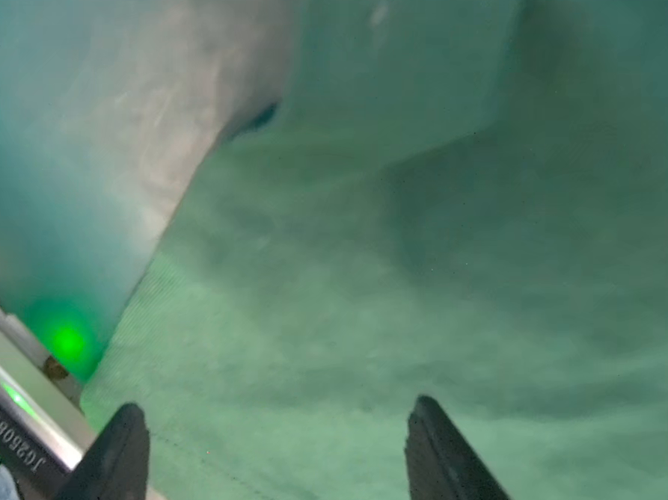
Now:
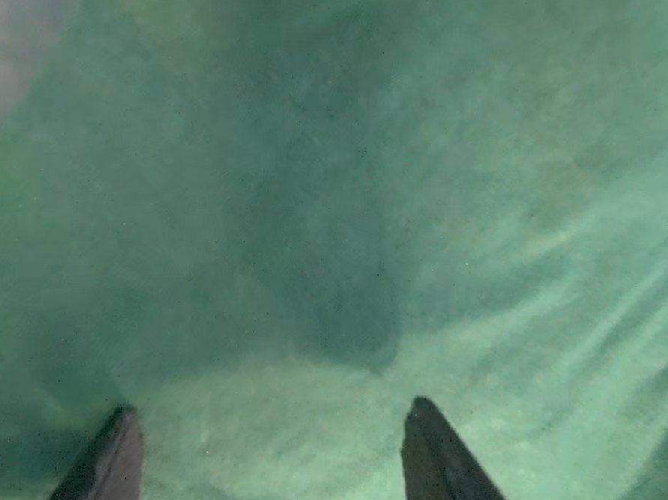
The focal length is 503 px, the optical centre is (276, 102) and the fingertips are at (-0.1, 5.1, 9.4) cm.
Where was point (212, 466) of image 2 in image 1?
[306, 476]
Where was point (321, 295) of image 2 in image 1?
[380, 370]
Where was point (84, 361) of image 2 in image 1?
[214, 383]
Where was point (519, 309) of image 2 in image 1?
[590, 422]
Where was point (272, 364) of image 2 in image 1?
[343, 414]
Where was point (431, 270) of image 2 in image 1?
[483, 368]
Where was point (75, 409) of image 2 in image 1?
[214, 406]
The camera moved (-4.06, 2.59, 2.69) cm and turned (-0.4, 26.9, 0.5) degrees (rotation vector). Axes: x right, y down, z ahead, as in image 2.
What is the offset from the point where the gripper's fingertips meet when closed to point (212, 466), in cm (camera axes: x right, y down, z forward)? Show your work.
Match in image 1: (306, 476)
Lens distortion: small
Without the rotation = (306, 476) rotated by (0.4, -26.9, -0.5) degrees = (62, 503)
Shift in x = 62 - 212 = -150 px
Pixels from centre = 62 - 276 = -214 px
Depth = (focal length * move right - pixels from centre * move ahead) / shift = (503 * (-4.06) - (-214) * 2.69) / (-150) = (-2042.18 - (-575.66)) / (-150) = -1466.52 / (-150) = 9.8 cm
Right of the camera: about -1.2 cm
Down from the camera: about 6.6 cm
Offset = (right, down, depth) - fingertips = (-1.2, 6.6, 9.8) - (-0.1, 5.1, 9.4) = (-1.1, 1.5, 0.4) cm
Between the fingers? maybe
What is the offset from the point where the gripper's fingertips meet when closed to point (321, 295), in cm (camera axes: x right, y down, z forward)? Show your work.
Match in image 1: (380, 370)
Lens distortion: small
Without the rotation = (380, 370) rotated by (0.4, -26.9, -0.5) degrees = (142, 369)
Shift in x = 142 - 321 = -179 px
Pixels from centre = 142 - 276 = -134 px
Depth = (focal length * move right - pixels from centre * move ahead) / shift = (503 * (-4.06) - (-134) * 2.69) / (-179) = (-2042.18 - (-360.46)) / (-179) = -1681.72 / (-179) = 9.4 cm
Right of the camera: about 0.8 cm
Down from the camera: about 3.4 cm
Offset = (right, down, depth) - fingertips = (0.8, 3.4, 9.4) - (-0.1, 5.1, 9.4) = (0.9, -1.7, 0.0) cm
Between the fingers? maybe
